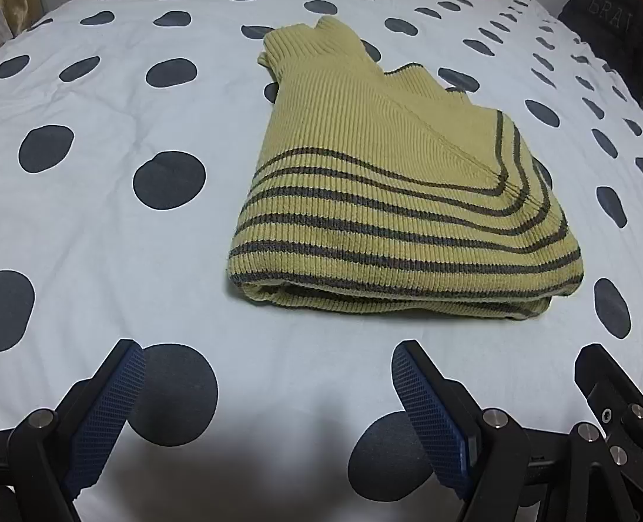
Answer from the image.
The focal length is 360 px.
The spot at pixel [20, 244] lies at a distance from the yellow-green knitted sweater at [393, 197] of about 28.2 cm.
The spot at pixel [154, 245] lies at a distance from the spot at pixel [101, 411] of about 18.5 cm.
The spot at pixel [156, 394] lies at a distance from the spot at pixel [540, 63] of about 87.3 cm.
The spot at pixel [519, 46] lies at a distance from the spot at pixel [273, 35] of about 61.3 cm.
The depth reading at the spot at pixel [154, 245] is 24.0 cm.
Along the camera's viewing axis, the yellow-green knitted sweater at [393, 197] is 21.6 cm out.
